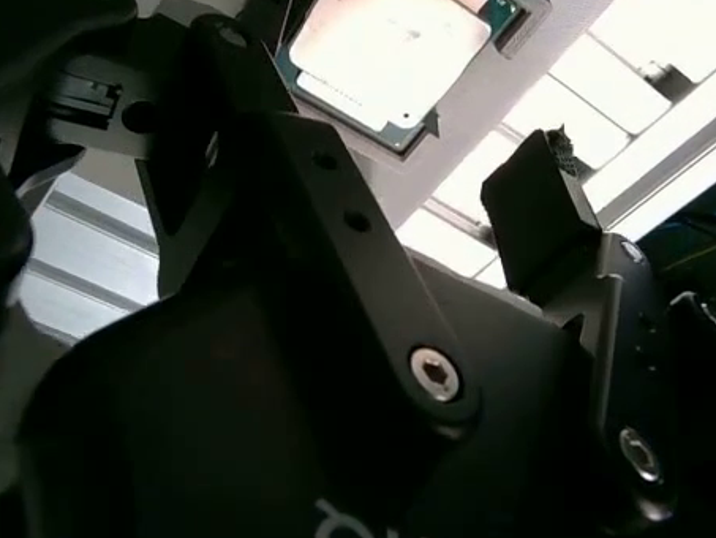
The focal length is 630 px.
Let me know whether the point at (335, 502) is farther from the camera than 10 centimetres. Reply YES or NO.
NO
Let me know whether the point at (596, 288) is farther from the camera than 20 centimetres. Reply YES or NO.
NO
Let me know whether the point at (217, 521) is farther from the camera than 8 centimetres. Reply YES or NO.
NO
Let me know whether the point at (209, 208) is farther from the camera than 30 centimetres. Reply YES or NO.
NO
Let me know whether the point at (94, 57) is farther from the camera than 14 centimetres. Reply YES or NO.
NO
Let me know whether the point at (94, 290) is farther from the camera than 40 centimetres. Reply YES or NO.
NO
